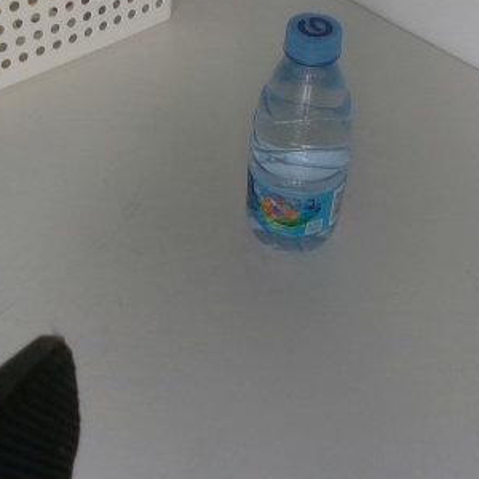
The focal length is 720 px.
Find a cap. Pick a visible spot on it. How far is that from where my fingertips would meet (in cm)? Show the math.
Where the fingertips would meet: at (298, 382), depth ≈ 11.9 cm
Cap: at (313, 39), depth ≈ 39.4 cm
Forward = object depth - fingertip depth = 39.4 - 11.9 = 27.5 cm
Right of the fingertips ≈ 2.4 cm
Down from the fingertips ≈ -11.4 cm
Distance = √(forward² + right² + down²) = √(27.5² + 2.4² + (-11.4)²) = 29.9 cm
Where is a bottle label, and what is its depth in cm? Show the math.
Pixel: (296, 216)
Edge pixels: (247, 200), (337, 213)
Apparent size = √((337 - 247)² + (213 - 200)²) = 91 px
True size ≈ 6.0 cm
Depth = focal length × true size / apparent size = 720 × 6.0 / 91 = 47.5 cm
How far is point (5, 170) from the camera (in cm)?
54.9
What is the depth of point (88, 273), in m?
0.484
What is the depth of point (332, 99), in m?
0.419
